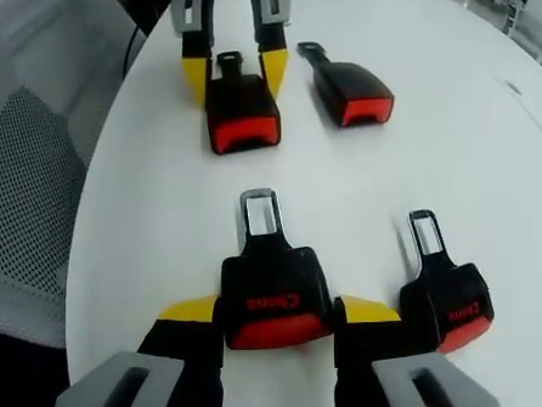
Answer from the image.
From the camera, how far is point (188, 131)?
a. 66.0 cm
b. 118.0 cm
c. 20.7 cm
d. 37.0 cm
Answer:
c. 20.7 cm
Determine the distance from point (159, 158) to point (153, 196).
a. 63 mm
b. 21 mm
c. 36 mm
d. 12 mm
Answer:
c. 36 mm
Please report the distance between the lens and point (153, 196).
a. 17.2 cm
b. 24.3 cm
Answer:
a. 17.2 cm
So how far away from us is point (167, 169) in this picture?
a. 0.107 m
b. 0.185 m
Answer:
b. 0.185 m
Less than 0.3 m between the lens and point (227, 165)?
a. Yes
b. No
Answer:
a. Yes
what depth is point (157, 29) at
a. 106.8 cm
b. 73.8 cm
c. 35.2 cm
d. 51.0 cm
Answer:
c. 35.2 cm
